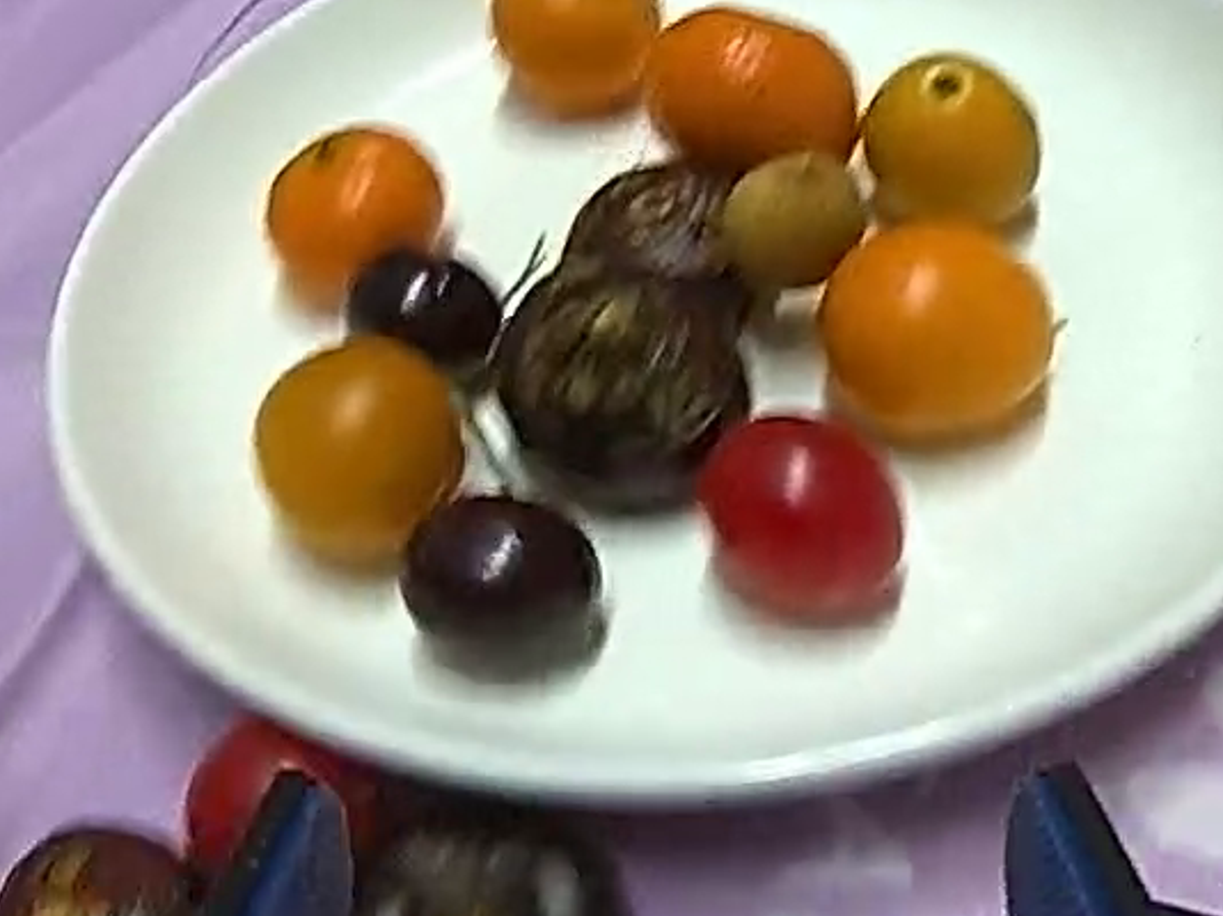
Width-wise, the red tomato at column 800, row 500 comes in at 3.0 centimeters.
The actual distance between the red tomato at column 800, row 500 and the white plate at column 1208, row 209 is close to 12.1 centimeters.
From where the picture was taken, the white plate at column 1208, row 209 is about 26.9 centimeters away.
